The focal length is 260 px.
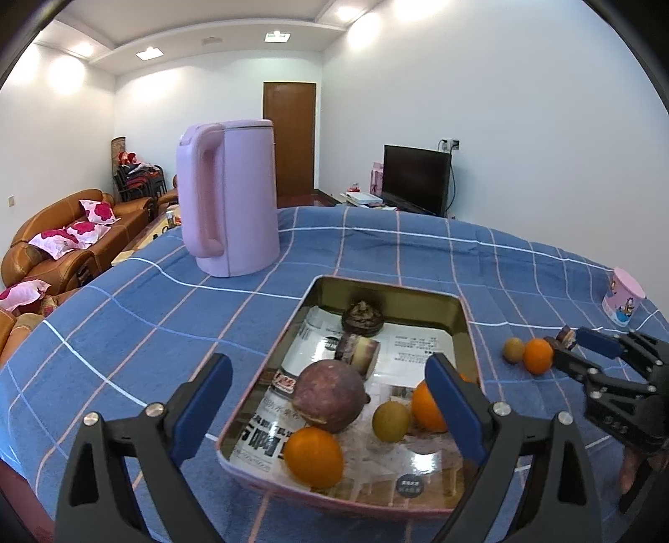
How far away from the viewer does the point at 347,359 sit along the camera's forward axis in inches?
7.49

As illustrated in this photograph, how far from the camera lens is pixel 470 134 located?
1227mm

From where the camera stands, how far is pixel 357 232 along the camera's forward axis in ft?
1.35

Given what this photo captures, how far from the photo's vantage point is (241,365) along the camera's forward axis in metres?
0.20

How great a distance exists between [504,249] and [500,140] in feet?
4.00

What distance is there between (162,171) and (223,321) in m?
4.19

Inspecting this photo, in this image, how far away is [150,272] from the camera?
0.993 feet

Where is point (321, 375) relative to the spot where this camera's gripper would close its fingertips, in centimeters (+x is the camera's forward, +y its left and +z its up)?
(2.0, 0.3, -2.0)

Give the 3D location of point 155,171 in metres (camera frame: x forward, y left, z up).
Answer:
(2.915, 2.566, 1.721)

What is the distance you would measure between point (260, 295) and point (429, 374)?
0.23 metres

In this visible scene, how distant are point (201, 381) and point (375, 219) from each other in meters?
0.39

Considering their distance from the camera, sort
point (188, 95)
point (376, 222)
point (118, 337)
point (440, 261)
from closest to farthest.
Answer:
point (118, 337)
point (440, 261)
point (376, 222)
point (188, 95)

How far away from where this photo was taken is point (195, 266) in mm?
359

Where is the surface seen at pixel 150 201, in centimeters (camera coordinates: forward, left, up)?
(260.4, 229.0, 109.9)

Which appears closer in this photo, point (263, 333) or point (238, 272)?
point (263, 333)

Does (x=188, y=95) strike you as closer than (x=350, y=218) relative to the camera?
No

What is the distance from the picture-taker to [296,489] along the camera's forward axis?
0.289ft

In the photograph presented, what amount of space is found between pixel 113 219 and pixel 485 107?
342.1cm

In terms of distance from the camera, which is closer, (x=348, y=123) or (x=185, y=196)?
(x=185, y=196)

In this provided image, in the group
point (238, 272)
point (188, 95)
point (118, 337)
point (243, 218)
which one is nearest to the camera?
point (118, 337)

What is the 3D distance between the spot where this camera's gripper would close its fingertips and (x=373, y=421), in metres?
0.07

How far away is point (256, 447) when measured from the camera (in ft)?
0.45

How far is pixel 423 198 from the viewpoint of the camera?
1631 millimetres

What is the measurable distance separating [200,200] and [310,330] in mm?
182

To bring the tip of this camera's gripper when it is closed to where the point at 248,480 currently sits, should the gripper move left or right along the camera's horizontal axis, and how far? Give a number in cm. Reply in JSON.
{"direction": "left", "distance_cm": 3.9}

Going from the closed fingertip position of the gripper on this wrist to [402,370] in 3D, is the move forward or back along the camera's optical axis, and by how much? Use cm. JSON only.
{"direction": "forward", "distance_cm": 8.0}

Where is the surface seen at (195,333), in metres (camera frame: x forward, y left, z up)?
(0.236, 0.136, -0.049)
